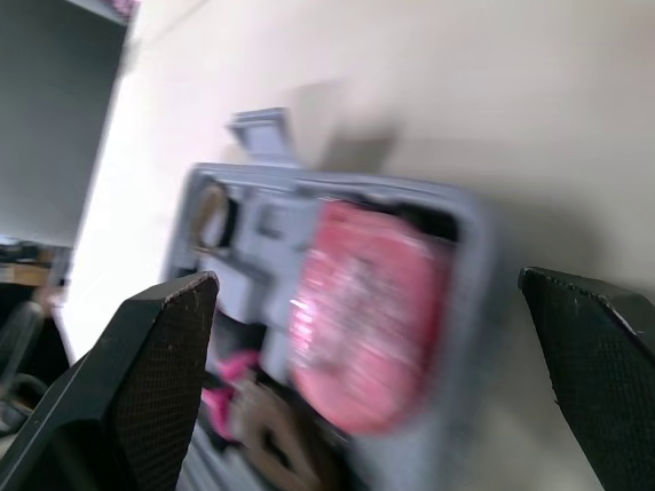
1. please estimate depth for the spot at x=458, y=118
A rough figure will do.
11 cm, roughly.
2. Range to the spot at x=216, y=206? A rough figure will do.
Roughly 22 cm from the viewpoint.
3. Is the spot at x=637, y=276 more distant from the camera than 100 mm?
No
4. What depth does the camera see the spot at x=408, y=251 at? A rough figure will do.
10 cm.
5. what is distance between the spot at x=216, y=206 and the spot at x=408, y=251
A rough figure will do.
Roughly 14 cm.
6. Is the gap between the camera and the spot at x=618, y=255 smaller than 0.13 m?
Yes
